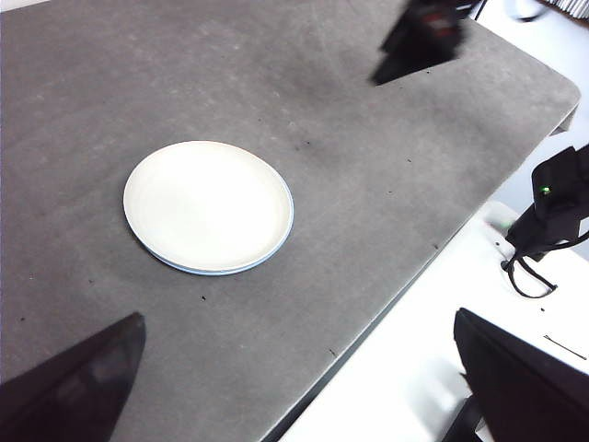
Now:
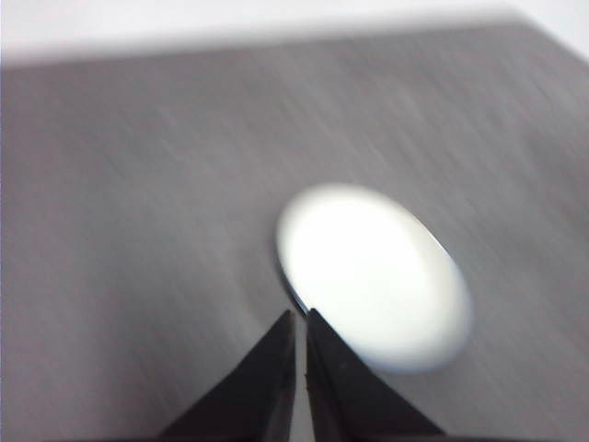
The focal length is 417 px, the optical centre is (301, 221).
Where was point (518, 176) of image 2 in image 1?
[337, 92]
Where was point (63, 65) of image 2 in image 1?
out of view
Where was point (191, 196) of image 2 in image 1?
[23, 184]
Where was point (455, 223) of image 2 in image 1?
[289, 148]
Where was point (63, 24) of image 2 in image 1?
out of view
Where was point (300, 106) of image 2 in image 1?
[118, 62]
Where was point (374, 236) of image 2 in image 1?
[218, 178]
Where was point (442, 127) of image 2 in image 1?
[265, 58]
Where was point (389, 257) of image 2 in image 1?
[235, 194]
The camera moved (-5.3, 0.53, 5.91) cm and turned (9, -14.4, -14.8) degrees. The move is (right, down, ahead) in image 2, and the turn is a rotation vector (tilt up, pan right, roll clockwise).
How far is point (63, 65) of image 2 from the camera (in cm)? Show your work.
In image 1: out of view, so can't triangulate
Depth by eye: about 67.9 cm
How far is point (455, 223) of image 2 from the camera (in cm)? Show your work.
In image 1: (289, 148)
Lens distortion: small
Without the rotation = (289, 148) rotated by (-9, 14.4, 14.8) degrees = (405, 226)
Shift in x = 405 - 455 = -50 px
Pixels from centre = 405 - 301 = 104 px
Depth = (focal length * move right - pixels from centre * move ahead) / shift = (417 * (-5.3) - 104 * 5.91) / (-50) = (-2210.1 - 614.64) / (-50) = -2824.74 / (-50) = 56.5 cm
